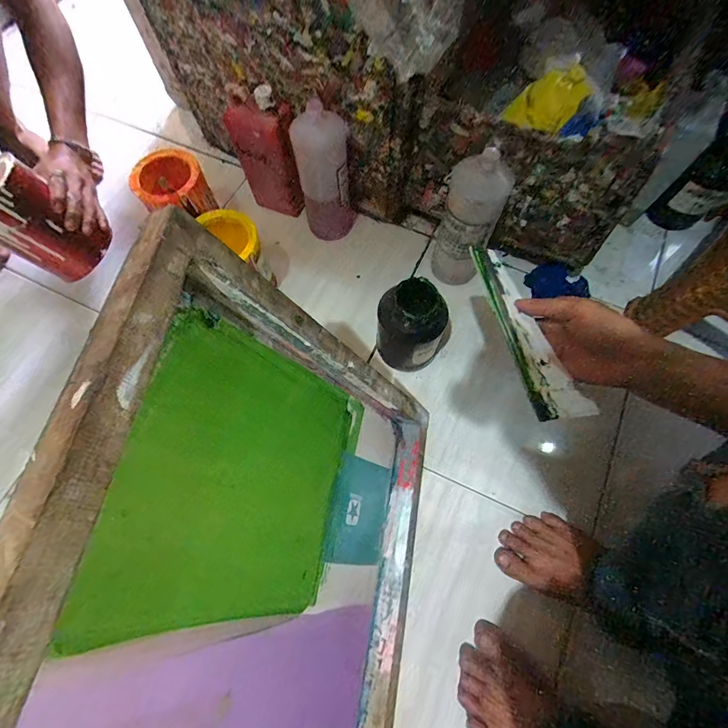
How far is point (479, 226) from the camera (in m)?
0.540

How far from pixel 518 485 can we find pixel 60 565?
0.542 metres

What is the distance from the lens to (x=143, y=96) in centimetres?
85.5

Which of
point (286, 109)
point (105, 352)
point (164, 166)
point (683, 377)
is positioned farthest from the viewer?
point (164, 166)

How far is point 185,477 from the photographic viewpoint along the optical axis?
27.6 cm

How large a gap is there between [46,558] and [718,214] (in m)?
0.972

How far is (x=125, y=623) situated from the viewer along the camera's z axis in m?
0.236

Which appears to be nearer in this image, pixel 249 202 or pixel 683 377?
pixel 683 377

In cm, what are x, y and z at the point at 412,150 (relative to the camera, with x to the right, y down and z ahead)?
(7.4, -32.8, 59.3)

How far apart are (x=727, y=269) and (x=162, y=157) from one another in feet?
2.700

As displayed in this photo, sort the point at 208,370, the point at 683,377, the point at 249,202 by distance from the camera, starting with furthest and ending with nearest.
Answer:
the point at 249,202
the point at 683,377
the point at 208,370

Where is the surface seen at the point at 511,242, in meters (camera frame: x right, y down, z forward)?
(0.254, -0.209, 0.664)

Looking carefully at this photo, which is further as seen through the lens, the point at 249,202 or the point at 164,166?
the point at 249,202

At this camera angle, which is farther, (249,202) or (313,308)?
(249,202)

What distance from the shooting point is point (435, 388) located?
62.8 cm

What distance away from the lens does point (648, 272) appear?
2.493 feet

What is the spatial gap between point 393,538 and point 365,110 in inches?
23.18

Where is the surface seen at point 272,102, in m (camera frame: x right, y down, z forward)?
(-0.131, -0.373, 0.551)

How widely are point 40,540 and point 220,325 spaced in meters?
0.175

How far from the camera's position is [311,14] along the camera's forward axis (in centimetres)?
45.5

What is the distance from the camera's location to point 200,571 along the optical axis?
0.940 feet

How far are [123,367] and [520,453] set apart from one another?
53.9 centimetres

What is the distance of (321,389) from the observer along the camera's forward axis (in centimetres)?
42.0
